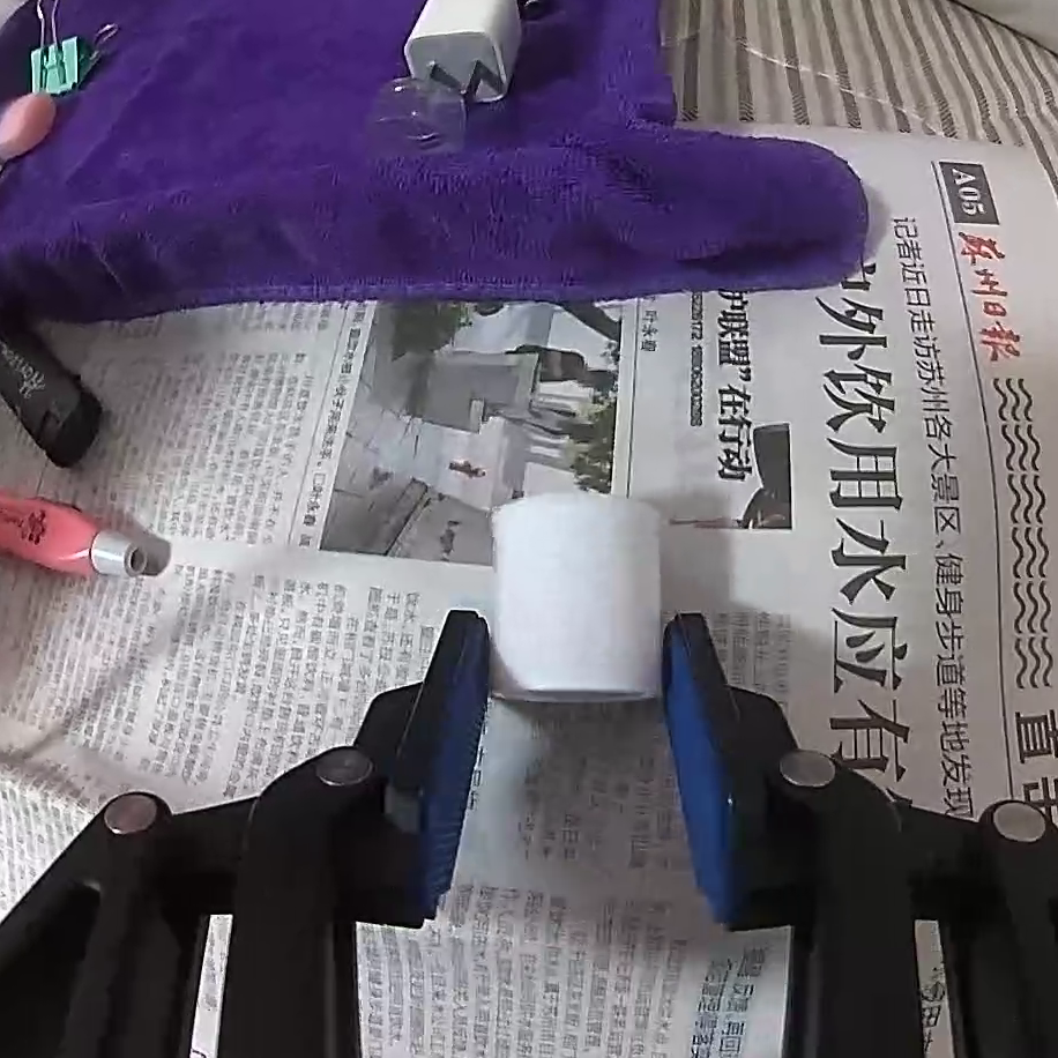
Operator: To crop the white charger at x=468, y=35 out of the photo while keeping the short white cylinder at x=576, y=618, which edge should you trim from: bottom or top?
Robot: Top.
Operator: If someone viewed this photo upside down, would the short white cylinder at x=576, y=618 look lower than the white charger to them?
Robot: No.
